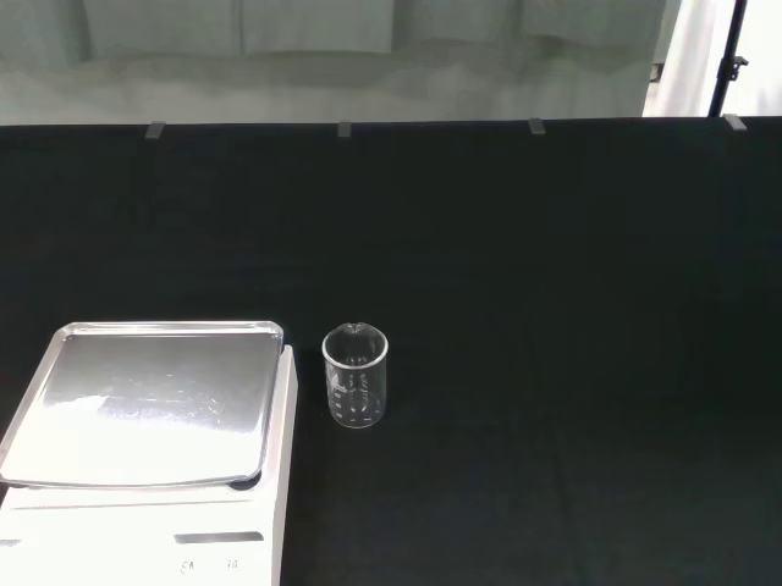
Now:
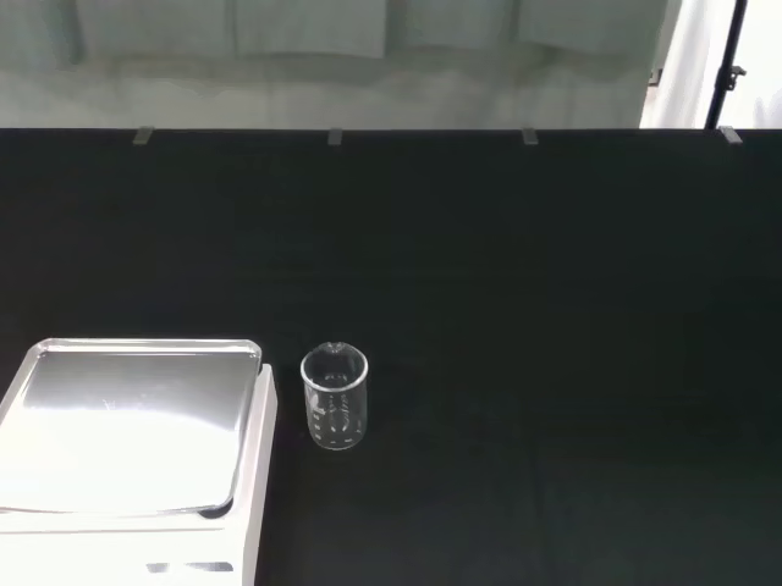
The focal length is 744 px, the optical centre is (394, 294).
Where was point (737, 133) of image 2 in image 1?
[741, 120]
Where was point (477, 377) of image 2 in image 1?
[492, 358]
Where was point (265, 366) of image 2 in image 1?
[287, 347]
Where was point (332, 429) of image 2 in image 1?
[352, 409]
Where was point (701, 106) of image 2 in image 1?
[704, 97]
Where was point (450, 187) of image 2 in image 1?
[459, 176]
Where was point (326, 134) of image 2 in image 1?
[336, 127]
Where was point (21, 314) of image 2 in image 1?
[41, 303]
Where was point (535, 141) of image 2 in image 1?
[542, 130]
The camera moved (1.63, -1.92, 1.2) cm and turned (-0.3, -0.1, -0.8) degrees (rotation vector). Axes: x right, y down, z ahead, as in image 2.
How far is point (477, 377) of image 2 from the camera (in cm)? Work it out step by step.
Match in image 1: (492, 358)
Lens distortion: small
Corrected for the turn = (492, 358) rotated by (0.3, 0.1, 0.8) degrees = (492, 355)
Shift in y = 355 − 377 = -22 px
Pixels from centre = 355 − 294 = 61 px
Depth = (focal length × move down − pixels from centre × move ahead) / shift = (744 × (-1.92) − 61 × 1.2) / (-22) = (-1428.48 − 73.2) / (-22) = -1501.68 / (-22) = 68.3 cm
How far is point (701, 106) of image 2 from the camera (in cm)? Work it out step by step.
Match in image 1: (704, 97)
Lens distortion: small
Corrected for the turn = (704, 97) rotated by (0.3, 0.1, 0.8) degrees = (709, 97)
Shift in y = 97 − 106 = -9 px, too small to triangulate
Estimated depth ≈ 152.3 cm
